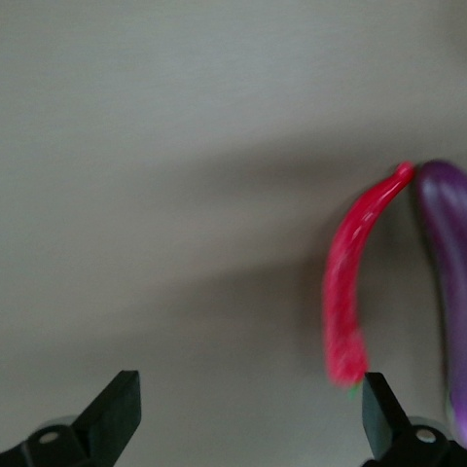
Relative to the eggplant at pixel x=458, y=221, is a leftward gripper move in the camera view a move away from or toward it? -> Away from
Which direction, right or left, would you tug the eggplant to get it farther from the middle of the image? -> Right
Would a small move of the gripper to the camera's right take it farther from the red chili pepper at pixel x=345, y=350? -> No
